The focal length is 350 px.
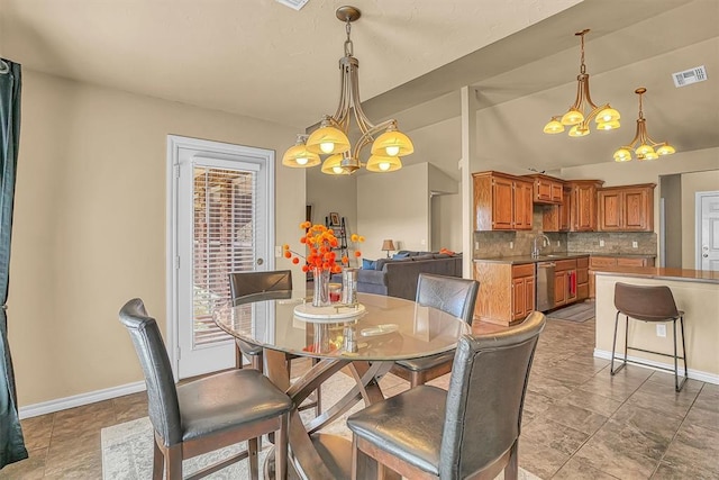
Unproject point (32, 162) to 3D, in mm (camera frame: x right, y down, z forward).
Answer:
(-2386, -565, 2531)

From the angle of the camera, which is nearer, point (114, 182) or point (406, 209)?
point (114, 182)

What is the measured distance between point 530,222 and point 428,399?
525cm

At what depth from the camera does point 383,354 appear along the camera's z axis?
4.50 feet

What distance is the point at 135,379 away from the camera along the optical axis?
296 cm

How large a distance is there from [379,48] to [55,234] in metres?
2.73

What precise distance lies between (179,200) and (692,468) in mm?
4036

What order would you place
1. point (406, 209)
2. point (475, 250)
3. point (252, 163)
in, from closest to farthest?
point (252, 163) → point (475, 250) → point (406, 209)

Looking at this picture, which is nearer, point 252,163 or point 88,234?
point 88,234

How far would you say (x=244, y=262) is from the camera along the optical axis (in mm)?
3531

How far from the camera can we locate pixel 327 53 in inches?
91.8

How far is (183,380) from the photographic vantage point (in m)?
3.19

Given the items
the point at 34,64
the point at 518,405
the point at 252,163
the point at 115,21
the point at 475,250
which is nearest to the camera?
the point at 518,405

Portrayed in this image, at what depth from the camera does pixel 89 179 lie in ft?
9.02

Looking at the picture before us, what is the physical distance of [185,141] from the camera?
10.4 feet

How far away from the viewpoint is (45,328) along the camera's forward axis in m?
2.58

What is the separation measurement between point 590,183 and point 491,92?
3236mm

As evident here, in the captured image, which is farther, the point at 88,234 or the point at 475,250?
the point at 475,250

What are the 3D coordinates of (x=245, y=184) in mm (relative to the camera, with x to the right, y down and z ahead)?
(-1160, -560, 3535)

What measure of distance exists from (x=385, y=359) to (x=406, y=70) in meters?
2.18

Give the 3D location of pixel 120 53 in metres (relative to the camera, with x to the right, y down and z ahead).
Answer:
(-1.58, -1.23, 2.29)

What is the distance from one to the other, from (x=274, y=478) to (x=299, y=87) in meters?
2.70

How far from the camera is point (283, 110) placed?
3361 mm
